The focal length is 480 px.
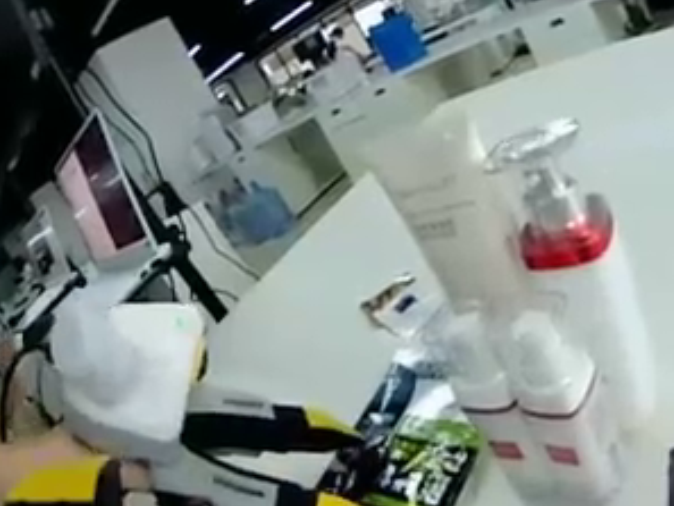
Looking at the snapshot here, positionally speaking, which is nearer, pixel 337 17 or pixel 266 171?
pixel 266 171

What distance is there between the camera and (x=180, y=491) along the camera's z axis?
20.9 cm

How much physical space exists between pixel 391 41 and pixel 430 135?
9.737 feet

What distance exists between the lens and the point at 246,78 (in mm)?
5643

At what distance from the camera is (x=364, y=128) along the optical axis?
295.2cm

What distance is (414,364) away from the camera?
1.203 ft

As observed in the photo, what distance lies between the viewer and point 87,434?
0.664 ft

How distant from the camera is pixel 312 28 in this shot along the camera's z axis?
5.36 metres

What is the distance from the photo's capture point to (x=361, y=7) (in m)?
5.23

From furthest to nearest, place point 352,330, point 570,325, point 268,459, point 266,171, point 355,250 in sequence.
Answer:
point 266,171
point 355,250
point 352,330
point 268,459
point 570,325

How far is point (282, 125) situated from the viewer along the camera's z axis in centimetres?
359.5

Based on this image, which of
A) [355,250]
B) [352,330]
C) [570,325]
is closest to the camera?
[570,325]

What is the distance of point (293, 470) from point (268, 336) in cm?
24.8

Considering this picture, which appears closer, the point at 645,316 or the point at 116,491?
the point at 116,491

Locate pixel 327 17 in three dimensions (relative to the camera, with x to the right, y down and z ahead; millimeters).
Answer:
(-172, -2879, 5334)

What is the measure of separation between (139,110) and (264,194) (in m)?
1.74

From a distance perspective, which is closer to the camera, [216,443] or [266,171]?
[216,443]

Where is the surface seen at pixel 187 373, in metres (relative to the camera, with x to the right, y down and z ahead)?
(-0.072, 0.056, 0.213)

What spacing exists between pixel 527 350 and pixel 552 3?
2.81 m

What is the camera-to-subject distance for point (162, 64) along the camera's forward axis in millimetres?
4421

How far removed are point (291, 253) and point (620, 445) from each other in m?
0.65

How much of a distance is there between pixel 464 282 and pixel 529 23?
2.31m

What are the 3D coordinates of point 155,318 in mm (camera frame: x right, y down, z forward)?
(-92, 33, 226)
